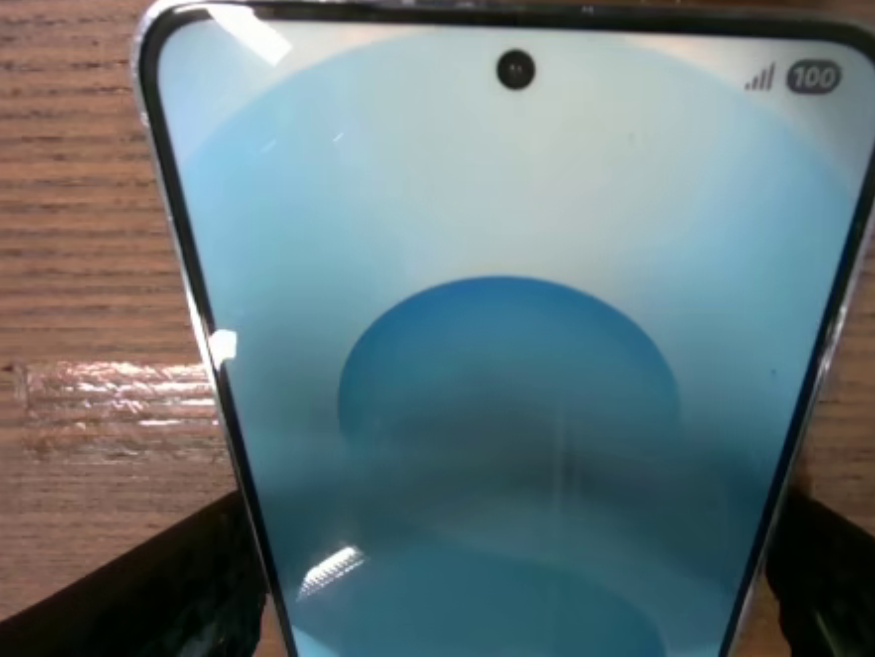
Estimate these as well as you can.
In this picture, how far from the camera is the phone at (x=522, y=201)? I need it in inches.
About 2.5 in.
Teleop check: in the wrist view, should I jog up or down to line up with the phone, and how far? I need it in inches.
Up by 2.1 in.
